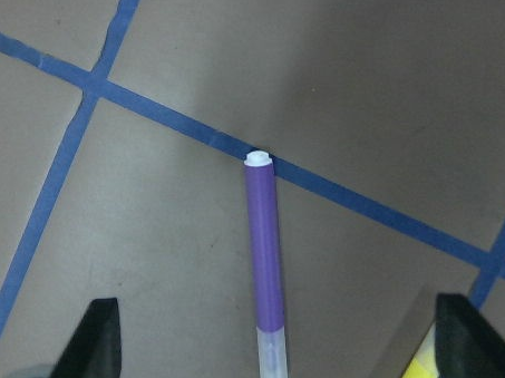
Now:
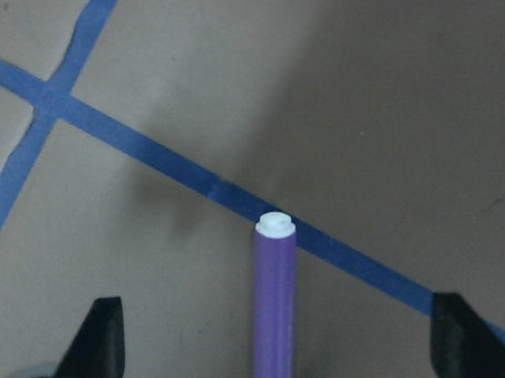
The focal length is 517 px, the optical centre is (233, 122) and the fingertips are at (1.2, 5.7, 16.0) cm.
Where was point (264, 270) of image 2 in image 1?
[252, 192]
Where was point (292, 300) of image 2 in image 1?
[275, 214]
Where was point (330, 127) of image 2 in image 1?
[291, 87]
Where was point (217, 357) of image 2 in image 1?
[226, 264]
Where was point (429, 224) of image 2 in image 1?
[369, 152]
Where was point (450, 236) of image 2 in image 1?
[386, 160]
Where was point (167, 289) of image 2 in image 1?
[186, 215]
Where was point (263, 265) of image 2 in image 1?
[251, 189]
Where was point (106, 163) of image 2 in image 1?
[135, 126]
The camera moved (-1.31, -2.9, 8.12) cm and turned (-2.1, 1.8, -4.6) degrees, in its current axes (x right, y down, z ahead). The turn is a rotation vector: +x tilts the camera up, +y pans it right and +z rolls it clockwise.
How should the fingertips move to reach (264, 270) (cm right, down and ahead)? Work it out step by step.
Same point in image 1: (252, 192)
Lens distortion: small
Without the rotation = (252, 192) rotated by (2.1, -1.8, 4.6) degrees = (231, 173)
Shift in y = 173 − 270 = -97 px
Pixels from centre = 173 − 122 = 51 px
Depth = (focal length × move down − pixels from centre × move ahead) / shift = (517 × (-2.9) − 51 × 8.12) / (-97) = (-1499.3 − 414.12) / (-97) = -1913.42 / (-97) = 19.7 cm
Right of the camera = (x − centre x) × depth / focal length = (264 − 233) × 19.7 / 517 = 1.2 cm
Down from the camera = (y − centre y) × depth / focal length = (270 − 122) × 19.7 / 517 = 5.6 cm
From the fingertips = (right, down, depth) − fingertips = (1.2, 5.6, 19.7) − (1.2, 5.7, 16.0) = (0.0, -0.1, 3.7) cm
Is that point where the fingertips would close? no
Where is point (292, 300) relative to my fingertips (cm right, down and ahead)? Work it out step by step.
Same point in image 1: (275, 214)
Lens distortion: small
Without the rotation = (275, 214) rotated by (2.1, -1.8, 4.6) degrees = (252, 197)
Shift in y = 197 − 300 = -103 px
Pixels from centre = 197 − 122 = 75 px
Depth = (focal length × move down − pixels from centre × move ahead) / shift = (517 × (-2.9) − 75 × 8.12) / (-103) = (-1499.3 − 609) / (-103) = -2108.3 / (-103) = 20.5 cm
Right of the camera = (x − centre x) × depth / focal length = (292 − 233) × 20.5 / 517 = 2.3 cm
Down from the camera = (y − centre y) × depth / focal length = (300 − 122) × 20.5 / 517 = 7.1 cm
From the fingertips = (right, down, depth) − fingertips = (2.3, 7.1, 20.5) − (1.2, 5.7, 16.0) = (1.1, 1.4, 4.5) cm
Is that point where the fingertips would close? no
